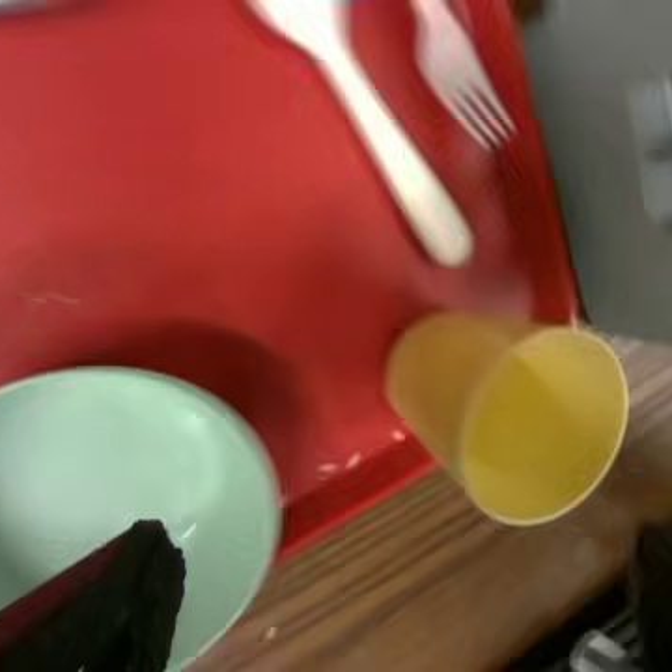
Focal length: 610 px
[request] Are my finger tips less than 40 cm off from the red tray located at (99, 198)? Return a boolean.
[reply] True
